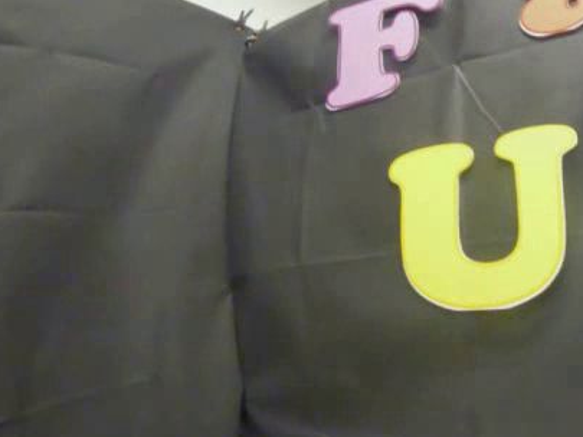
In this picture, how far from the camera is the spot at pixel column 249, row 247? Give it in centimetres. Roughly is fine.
120 cm from the camera.
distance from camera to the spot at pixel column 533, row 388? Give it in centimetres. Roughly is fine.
The camera is 61 cm from the spot at pixel column 533, row 388.
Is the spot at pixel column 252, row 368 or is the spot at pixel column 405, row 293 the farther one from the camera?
I'd go with the spot at pixel column 252, row 368.
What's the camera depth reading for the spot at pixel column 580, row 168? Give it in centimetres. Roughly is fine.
It's 65 cm away.
